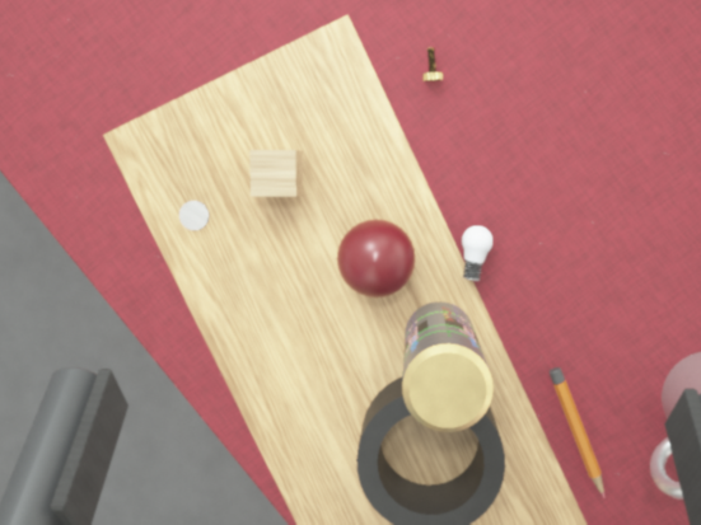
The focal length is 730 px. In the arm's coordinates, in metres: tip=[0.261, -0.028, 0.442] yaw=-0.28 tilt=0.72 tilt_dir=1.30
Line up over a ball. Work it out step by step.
Ball: at (375, 258)
Going straight down, the gripper lands at: (408, 214)
Offset right in the picture ≈ -0.021 m
Offset up in the picture ≈ -0.026 m
Picture right, in the arm's axes = (cos(yaw), sin(yaw)) = (cos(-0.28), sin(-0.28)) = (0.961, -0.276)
Picture up, in the arm's axes = (-sin(yaw), cos(yaw)) = (0.276, 0.961)
Move = offset right × picture right + offset up × picture up = -0.021 × (0.961, -0.276) + (-0.026) × (0.276, 0.961) = (-0.027, -0.019) m
New position = tip + move = (0.261, -0.028) + (-0.027, -0.019) = (0.234, -0.047) m
Length of the move = √((-0.027)² + (-0.019)²) = 0.033 m
Lined up before moving (within 0.02 m)? 0.033 ≥ 0.02, so no
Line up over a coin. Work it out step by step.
Coin: at (194, 215)
Going straight down, the gripper lands at: (408, 214)
Offset right in the picture ≈ -0.163 m
Offset up in the picture ≈ -0.005 m
Picture right, in the arm's axes = (cos(yaw), sin(yaw)) = (cos(-0.28), sin(-0.28)) = (0.961, -0.276)
Picture up, in the arm's axes = (-sin(yaw), cos(yaw)) = (0.276, 0.961)
Move = offset right × picture right + offset up × picture up = -0.163 × (0.961, -0.276) + (-0.005) × (0.276, 0.961) = (-0.158, 0.040) m
New position = tip + move = (0.261, -0.028) + (-0.158, 0.040) = (0.103, 0.012) m
Length of the move = √((-0.158)² + 0.040²) = 0.163 m
Lined up before moving (within 0.02 m)? 0.163 ≥ 0.02, so no
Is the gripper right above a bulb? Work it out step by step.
Bulb: at (475, 251)
Going straight down, the gripper lands at: (408, 214)
Offset right in the picture ≈ 0.049 m
Offset up in the picture ≈ -0.023 m
Picture right, in the arm's axes = (cos(yaw), sin(yaw)) = (cos(-0.28), sin(-0.28)) = (0.961, -0.276)
Picture up, in the arm's axes = (-sin(yaw), cos(yaw)) = (0.276, 0.961)
Move = offset right × picture right + offset up × picture up = 0.049 × (0.961, -0.276) + (-0.023) × (0.276, 0.961) = (0.041, -0.036) m
New position = tip + move = (0.261, -0.028) + (0.041, -0.036) = (0.302, -0.064) m
Length of the move = √(0.041² + (-0.036)²) = 0.055 m
Lined up (within 0.02 m)? 0.055 ≥ 0.02, so no
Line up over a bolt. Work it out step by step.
Bolt: at (431, 68)
Going straight down, the gripper lands at: (408, 214)
Offset right in the picture ≈ 0.014 m
Offset up in the picture ≈ 0.109 m
Picture right, in the arm's axes = (cos(yaw), sin(yaw)) = (cos(-0.28), sin(-0.28)) = (0.961, -0.276)
Picture up, in the arm's axes = (-sin(yaw), cos(yaw)) = (0.276, 0.961)
Move = offset right × picture right + offset up × picture up = 0.014 × (0.961, -0.276) + 0.109 × (0.276, 0.961) = (0.044, 0.101) m
New position = tip + move = (0.261, -0.028) + (0.044, 0.101) = (0.305, 0.073) m
Length of the move = √(0.044² + 0.101²) = 0.110 m
Lined up before moving (within 0.02 m)? 0.110 ≥ 0.02, so no
